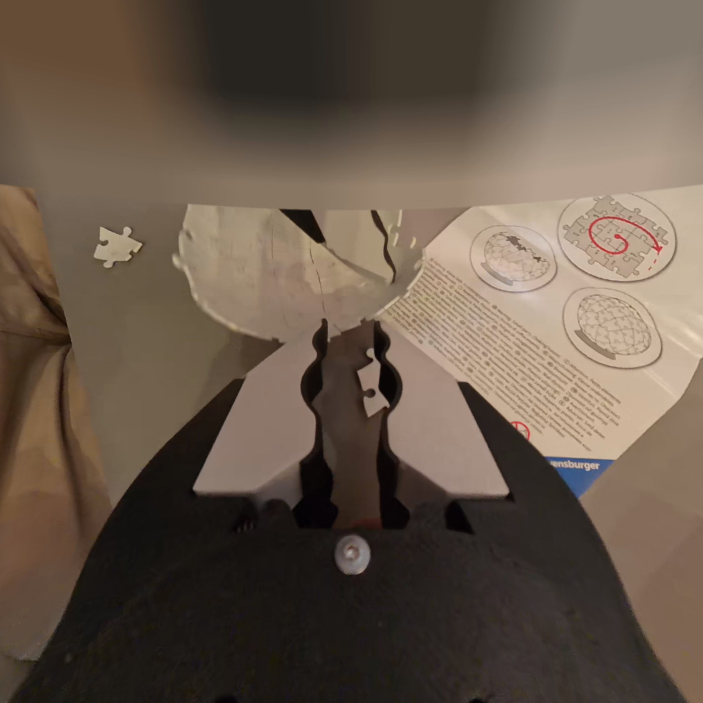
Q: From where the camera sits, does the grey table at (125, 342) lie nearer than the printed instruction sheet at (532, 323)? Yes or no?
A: No.
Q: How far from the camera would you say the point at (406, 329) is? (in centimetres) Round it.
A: It's roughly 18 centimetres from the lens.
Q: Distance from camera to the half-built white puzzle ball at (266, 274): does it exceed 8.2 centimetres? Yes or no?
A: Yes.
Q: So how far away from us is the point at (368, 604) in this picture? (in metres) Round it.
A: 0.04 metres, roughly.
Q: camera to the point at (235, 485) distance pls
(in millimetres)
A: 64 millimetres.
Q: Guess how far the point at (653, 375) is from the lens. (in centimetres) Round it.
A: Approximately 15 centimetres.
